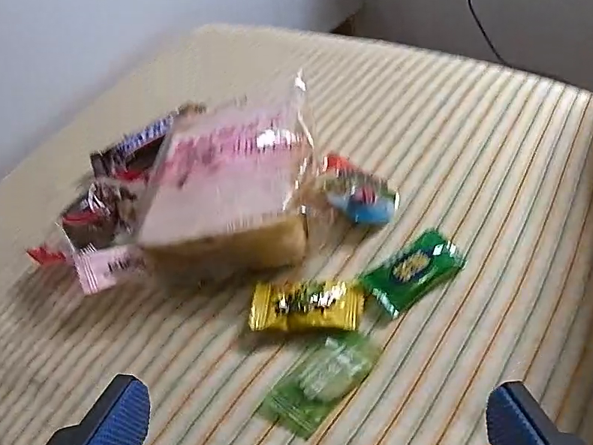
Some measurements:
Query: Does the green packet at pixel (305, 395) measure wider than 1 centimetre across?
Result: yep
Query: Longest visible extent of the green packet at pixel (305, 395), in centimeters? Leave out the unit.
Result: 4.9
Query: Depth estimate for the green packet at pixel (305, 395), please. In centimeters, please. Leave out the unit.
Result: 17.4
